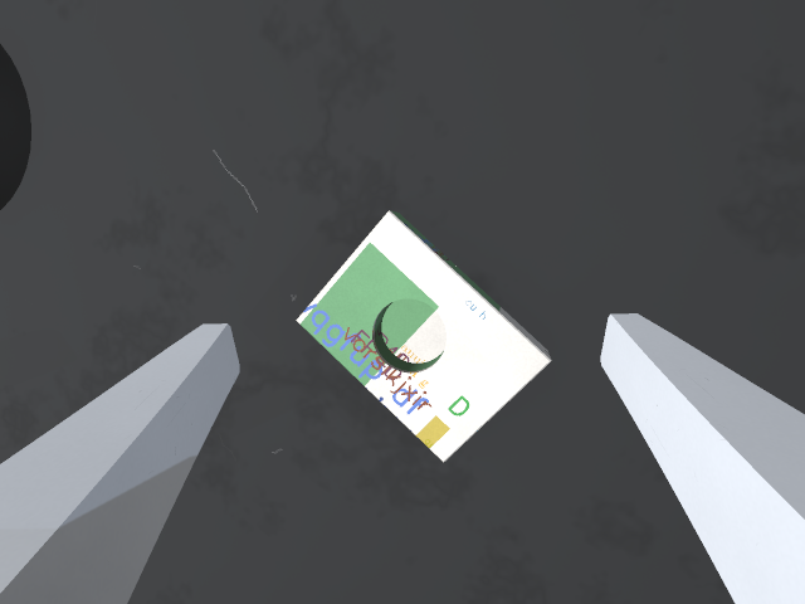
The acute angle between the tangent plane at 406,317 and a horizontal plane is 0 deg.
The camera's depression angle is 76 deg.
